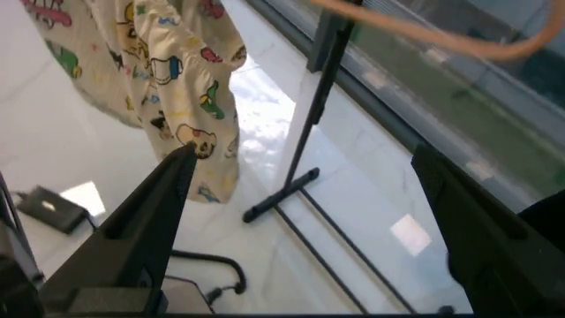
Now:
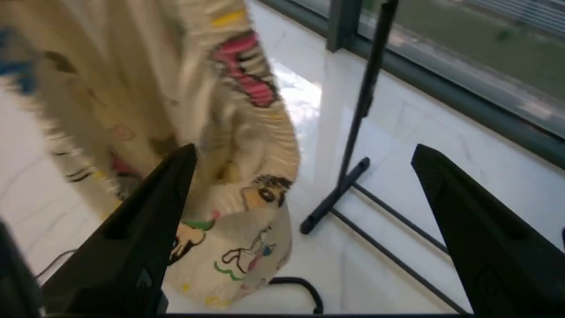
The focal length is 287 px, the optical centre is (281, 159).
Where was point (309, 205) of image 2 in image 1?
[256, 198]
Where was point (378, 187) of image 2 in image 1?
[321, 196]
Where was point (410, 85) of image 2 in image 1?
[370, 116]
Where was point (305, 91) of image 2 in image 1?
[280, 103]
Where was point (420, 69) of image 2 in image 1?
[381, 104]
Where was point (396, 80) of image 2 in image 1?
[360, 109]
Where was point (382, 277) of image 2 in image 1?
[305, 273]
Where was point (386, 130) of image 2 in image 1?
[340, 149]
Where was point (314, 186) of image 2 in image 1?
[265, 183]
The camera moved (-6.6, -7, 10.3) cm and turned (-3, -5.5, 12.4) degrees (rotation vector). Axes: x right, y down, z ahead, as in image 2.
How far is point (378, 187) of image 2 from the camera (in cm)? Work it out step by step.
Match in image 1: (321, 196)
Lens distortion: small
With the camera's turn undone = (321, 196) rotated by (3, 5.5, -12.4) degrees = (355, 169)
Shift in x = 355 - 378 = -23 px
Pixels from centre = 355 - 281 = 74 px
Depth = (focal length * move right - pixels from centre * move ahead) / shift = (287 * (-6.6) - 74 * 10.3) / (-23) = (-1894.2 - 762.2) / (-23) = -2656.4 / (-23) = 115.5 cm
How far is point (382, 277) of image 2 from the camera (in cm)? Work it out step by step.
Match in image 1: (305, 273)
Lens distortion: small
With the camera's turn undone = (305, 273) rotated by (3, 5.5, -12.4) degrees = (355, 247)
Shift in y = 247 - 277 = -30 px
Pixels from centre = 247 - 159 = 88 px
Depth = (focal length * move down - pixels from centre * move ahead) / shift = (287 * (-7) - 88 * 10.3) / (-30) = (-2009 - 906.4) / (-30) = -2915.4 / (-30) = 97.2 cm
